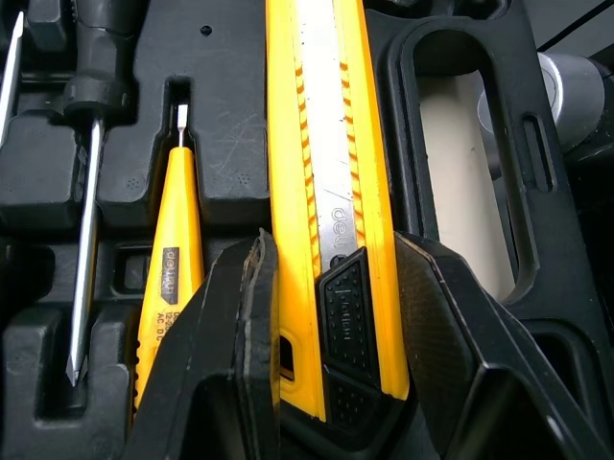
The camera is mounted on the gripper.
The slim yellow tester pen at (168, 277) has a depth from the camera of 0.103 meters.
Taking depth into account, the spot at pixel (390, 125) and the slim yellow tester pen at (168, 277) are 0.077 meters apart.
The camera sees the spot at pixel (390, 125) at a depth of 0.112 meters.
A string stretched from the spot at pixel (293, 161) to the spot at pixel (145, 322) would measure 0.058 meters.
